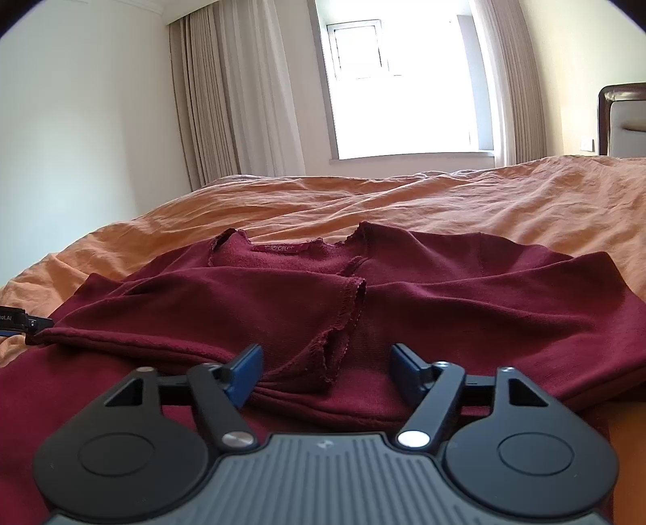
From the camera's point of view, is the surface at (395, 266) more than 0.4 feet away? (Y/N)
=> Y
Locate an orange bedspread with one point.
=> (485, 194)
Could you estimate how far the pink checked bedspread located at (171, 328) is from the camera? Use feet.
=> I can't answer that: there isn't a pink checked bedspread in the photo.
